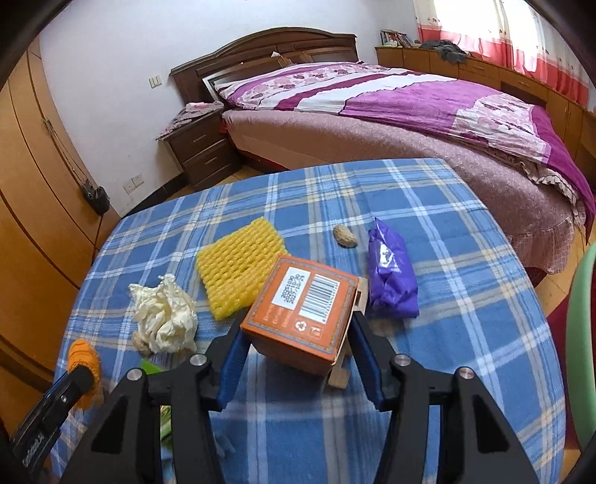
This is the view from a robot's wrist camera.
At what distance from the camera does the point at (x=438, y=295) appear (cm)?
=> Maybe 14.1 centimetres.
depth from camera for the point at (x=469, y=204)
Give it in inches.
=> About 7.5 inches.
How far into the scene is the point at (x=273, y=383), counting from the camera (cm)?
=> Roughly 12.9 centimetres from the viewpoint.
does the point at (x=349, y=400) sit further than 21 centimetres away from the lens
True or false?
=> false
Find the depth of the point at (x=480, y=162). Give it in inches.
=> 15.7 inches.
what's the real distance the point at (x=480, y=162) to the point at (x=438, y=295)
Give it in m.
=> Best guess: 0.510 metres.
